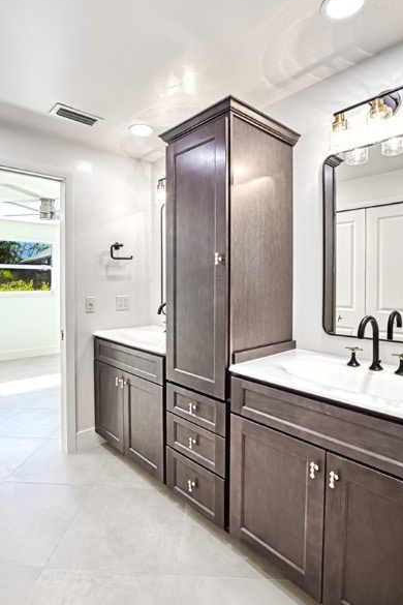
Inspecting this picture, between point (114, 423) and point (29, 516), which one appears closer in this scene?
point (29, 516)

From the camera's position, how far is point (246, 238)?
1749 mm

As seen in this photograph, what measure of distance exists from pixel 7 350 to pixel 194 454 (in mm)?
5423

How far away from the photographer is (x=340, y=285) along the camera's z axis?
73.7 inches

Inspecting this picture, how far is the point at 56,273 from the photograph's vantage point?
6744 millimetres

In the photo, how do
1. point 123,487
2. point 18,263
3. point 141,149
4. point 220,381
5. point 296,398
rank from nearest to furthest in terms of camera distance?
1. point 296,398
2. point 220,381
3. point 123,487
4. point 141,149
5. point 18,263

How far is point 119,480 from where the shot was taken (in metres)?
2.37

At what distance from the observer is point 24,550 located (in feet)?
5.70

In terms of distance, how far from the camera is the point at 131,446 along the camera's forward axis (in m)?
2.44

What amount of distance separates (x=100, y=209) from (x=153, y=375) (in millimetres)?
1509

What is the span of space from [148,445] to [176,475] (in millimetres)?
313

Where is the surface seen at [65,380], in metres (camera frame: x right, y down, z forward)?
(-1.08, 0.62, 2.71)

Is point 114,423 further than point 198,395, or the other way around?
point 114,423

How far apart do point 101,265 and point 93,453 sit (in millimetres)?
1533

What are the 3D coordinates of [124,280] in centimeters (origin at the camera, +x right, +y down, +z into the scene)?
(-69, -19, 302)

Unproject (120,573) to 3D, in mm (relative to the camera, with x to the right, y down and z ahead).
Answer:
(-379, 1260, 1595)

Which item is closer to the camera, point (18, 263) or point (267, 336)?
point (267, 336)

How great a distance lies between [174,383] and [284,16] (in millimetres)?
1878

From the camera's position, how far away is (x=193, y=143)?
1838mm

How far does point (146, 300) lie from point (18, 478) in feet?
5.49

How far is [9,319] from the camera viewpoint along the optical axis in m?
6.11

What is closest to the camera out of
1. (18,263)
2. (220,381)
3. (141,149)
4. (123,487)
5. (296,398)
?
(296,398)

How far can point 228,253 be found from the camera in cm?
167
